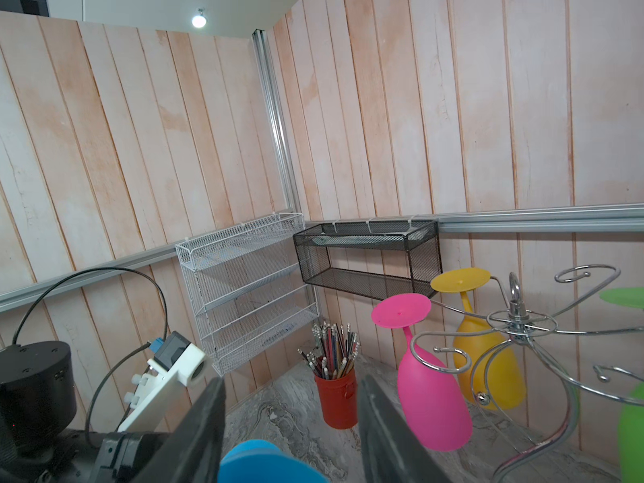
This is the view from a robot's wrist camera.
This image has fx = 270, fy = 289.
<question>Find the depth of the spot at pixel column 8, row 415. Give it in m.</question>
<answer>0.177</answer>
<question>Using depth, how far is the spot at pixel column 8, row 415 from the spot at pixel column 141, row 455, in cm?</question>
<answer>10.2</answer>
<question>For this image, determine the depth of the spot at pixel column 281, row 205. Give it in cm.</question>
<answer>87.3</answer>
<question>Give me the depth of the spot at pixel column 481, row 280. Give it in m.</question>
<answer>0.395</answer>
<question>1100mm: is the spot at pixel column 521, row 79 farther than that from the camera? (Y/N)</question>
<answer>N</answer>
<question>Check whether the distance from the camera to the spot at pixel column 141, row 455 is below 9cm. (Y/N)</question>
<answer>N</answer>
